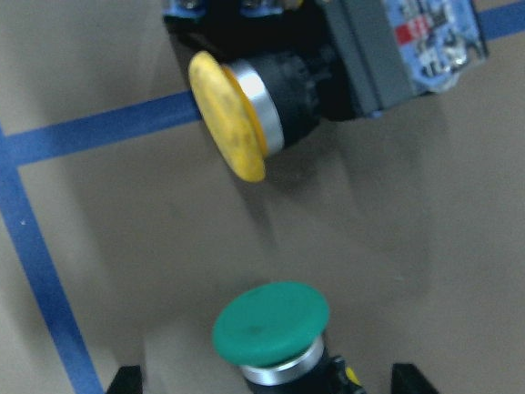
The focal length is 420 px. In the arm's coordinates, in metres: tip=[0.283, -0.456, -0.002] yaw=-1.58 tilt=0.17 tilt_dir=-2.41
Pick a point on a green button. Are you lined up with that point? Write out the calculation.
Green button: pixel (275, 320)
Where the gripper would land: (268, 371)
Gap right in the picture ≈ -0.002 m
Gap up in the picture ≈ 0.034 m
Picture right, in the arm's axes = (cos(yaw), sin(yaw)) = (cos(-1.58), sin(-1.58)) = (-0.009, -1.000)
Picture up, in the arm's axes = (-sin(yaw), cos(yaw)) = (1.000, -0.009)
Move = gap right * picture right + gap up * picture up = -0.002 * (-0.009, -1.000) + 0.034 * (1.000, -0.009) = (0.034, 0.002) m
Goal = tip + move = (0.283, -0.456) + (0.034, 0.002) = (0.317, -0.454) m
Length of the move = sqrt(0.034^2 + 0.002^2) = 0.034 m
Lined up (within 0.02 m)? 0.034 >= 0.02, so no
